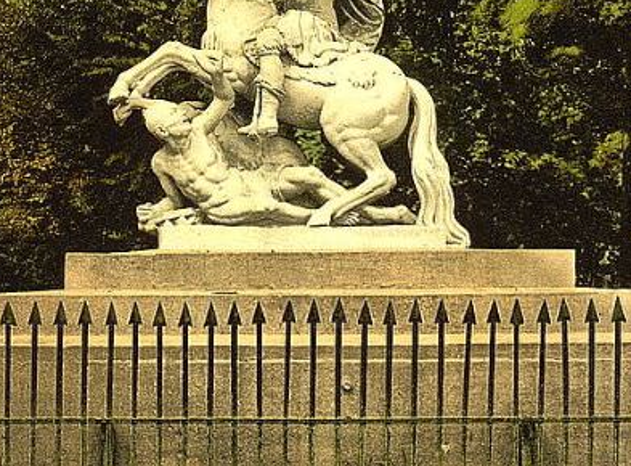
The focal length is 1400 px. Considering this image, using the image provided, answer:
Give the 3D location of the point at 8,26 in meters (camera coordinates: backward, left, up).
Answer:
(-20.20, 4.46, 3.00)

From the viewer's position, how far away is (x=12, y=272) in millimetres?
20203

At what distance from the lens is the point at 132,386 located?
8090 millimetres

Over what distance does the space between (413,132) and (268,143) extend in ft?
3.89

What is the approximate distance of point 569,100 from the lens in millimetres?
19706

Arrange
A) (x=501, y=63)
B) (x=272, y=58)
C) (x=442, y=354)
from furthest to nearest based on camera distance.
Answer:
1. (x=501, y=63)
2. (x=272, y=58)
3. (x=442, y=354)

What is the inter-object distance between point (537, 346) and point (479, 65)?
38.2 feet

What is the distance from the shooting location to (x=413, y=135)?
11430 mm

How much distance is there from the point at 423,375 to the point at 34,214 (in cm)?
1233

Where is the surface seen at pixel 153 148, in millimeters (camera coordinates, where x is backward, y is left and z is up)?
(-19518, 2265, 1177)

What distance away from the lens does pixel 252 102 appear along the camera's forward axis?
1161 centimetres

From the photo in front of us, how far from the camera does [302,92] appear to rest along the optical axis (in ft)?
36.7

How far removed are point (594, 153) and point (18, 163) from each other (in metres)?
8.14

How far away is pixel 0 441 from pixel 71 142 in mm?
11916

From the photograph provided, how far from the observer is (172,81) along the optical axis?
18595 millimetres

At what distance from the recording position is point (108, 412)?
26.4 ft

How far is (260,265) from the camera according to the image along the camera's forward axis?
34.1ft

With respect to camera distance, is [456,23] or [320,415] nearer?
[320,415]

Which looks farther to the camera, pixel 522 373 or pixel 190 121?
pixel 190 121

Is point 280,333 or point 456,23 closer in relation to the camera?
point 280,333

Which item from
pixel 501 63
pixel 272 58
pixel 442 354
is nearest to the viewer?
pixel 442 354

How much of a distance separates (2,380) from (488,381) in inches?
115

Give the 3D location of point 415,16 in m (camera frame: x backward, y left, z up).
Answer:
(-20.03, -1.43, 3.11)
